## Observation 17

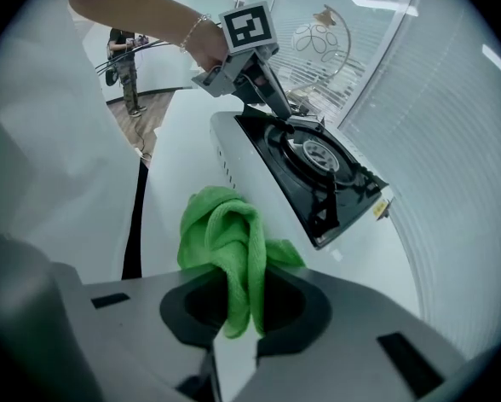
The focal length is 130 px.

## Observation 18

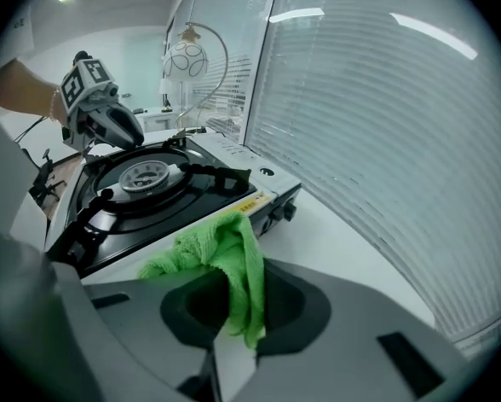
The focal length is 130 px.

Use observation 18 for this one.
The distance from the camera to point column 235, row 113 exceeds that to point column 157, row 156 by 316 mm.
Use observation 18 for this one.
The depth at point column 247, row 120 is 419 mm.
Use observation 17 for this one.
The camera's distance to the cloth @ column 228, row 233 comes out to 102 mm.
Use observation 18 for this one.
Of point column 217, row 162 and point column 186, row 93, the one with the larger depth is point column 186, row 93.
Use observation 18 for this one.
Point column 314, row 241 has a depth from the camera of 219 mm.
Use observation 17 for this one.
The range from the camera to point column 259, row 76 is 144 mm.
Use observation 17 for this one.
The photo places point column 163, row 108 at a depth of 1715 mm.
